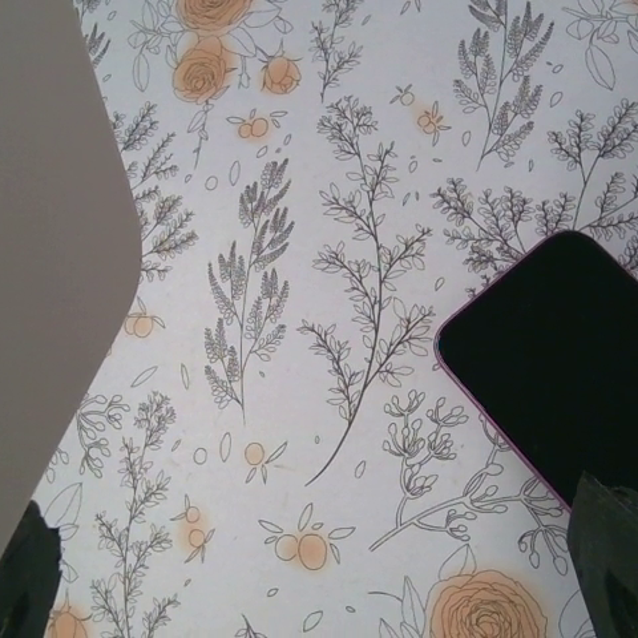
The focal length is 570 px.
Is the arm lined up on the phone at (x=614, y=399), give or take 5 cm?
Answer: No
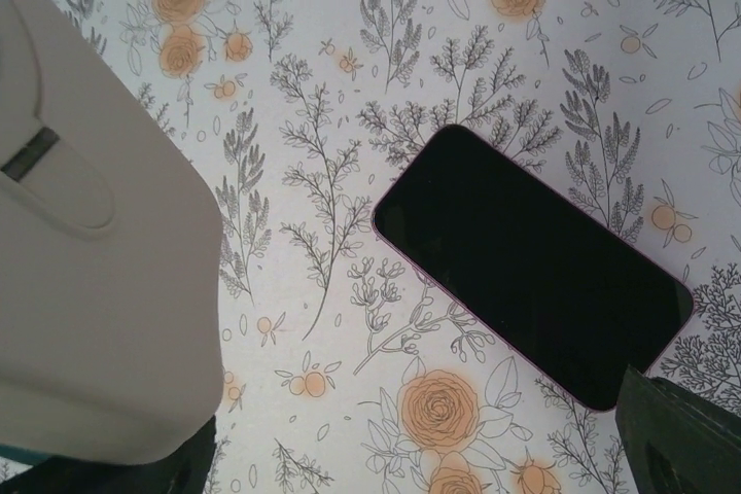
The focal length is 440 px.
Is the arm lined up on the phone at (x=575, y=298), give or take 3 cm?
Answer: No
